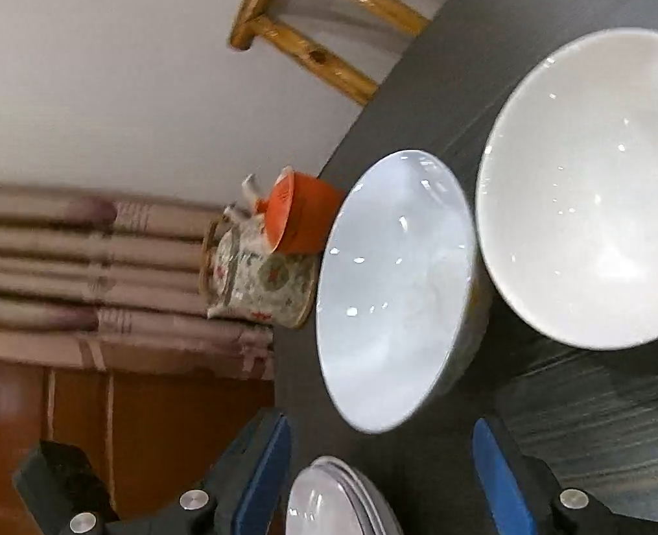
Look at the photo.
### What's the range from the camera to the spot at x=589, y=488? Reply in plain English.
Approximately 12.4 cm.

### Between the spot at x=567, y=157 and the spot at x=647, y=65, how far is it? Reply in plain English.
I get 5.4 cm.

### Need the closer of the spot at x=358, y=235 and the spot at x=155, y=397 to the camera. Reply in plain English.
It's the spot at x=358, y=235.

